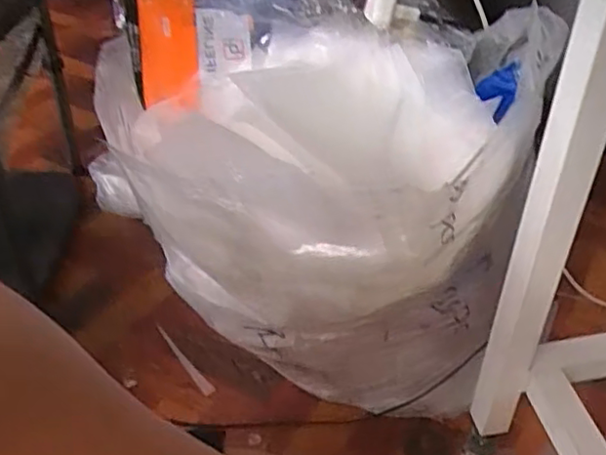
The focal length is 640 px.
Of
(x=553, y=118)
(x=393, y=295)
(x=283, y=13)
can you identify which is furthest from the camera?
(x=283, y=13)

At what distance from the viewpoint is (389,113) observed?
32.71 inches

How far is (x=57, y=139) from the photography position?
5.092 feet

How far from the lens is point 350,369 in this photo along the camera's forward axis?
0.913m

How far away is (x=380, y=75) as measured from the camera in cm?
83.4

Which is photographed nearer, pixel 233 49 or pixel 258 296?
pixel 258 296

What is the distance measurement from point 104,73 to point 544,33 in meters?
0.524

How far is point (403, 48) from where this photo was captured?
83.0 cm

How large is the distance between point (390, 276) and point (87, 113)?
1382mm

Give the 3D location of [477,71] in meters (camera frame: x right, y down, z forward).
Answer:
(0.231, -0.206, 0.824)

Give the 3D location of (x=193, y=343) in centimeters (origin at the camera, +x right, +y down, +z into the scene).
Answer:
(-18.5, 19.7, 110.5)

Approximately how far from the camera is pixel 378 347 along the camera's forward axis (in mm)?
850

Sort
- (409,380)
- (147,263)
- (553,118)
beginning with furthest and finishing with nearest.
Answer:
(147,263) > (409,380) > (553,118)

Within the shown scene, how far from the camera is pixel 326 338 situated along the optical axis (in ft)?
2.628

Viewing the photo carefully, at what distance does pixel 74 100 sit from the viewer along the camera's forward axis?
1.934 meters

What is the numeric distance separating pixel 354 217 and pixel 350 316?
0.583ft

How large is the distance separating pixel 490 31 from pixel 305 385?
577mm

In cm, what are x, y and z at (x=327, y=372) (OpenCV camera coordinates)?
(3.6, 21.0, 92.4)

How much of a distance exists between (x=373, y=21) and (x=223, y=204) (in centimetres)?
34.2

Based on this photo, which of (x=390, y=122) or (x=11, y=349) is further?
(x=390, y=122)

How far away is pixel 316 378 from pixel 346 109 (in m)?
0.401

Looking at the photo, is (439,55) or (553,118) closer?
(553,118)

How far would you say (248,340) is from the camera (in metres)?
0.852
